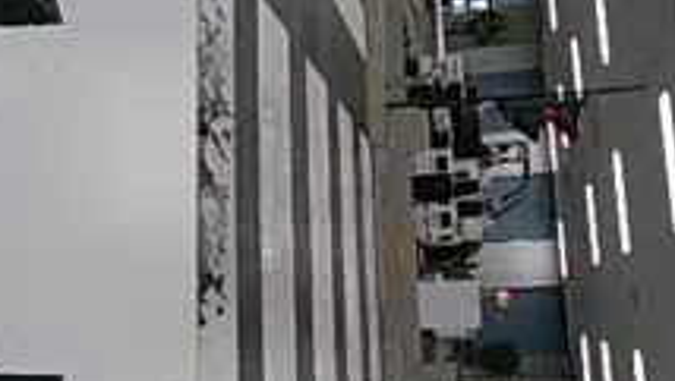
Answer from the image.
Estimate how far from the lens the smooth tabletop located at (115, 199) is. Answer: 513 mm, roughly.
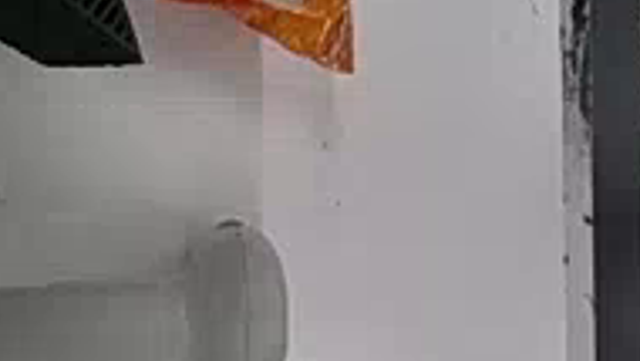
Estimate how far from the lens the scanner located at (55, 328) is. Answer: 261 mm, roughly.
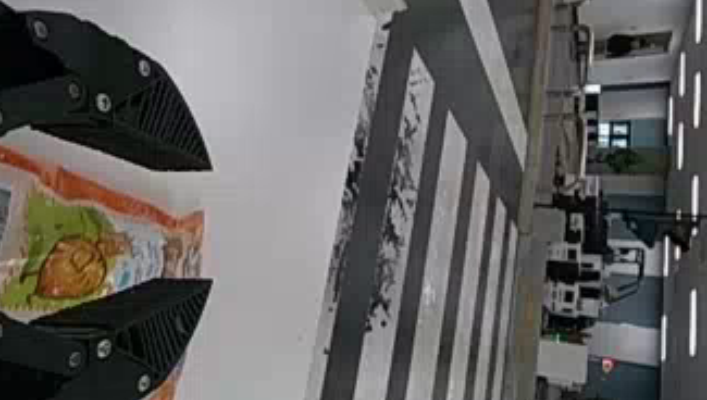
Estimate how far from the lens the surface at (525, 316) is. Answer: 6630 mm, roughly.
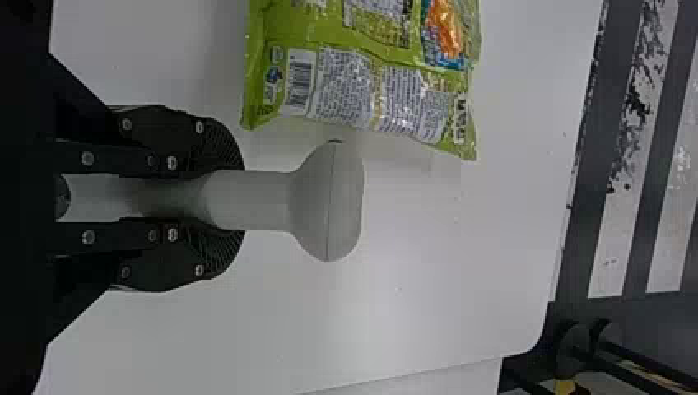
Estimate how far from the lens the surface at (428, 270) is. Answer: 407 mm, roughly.
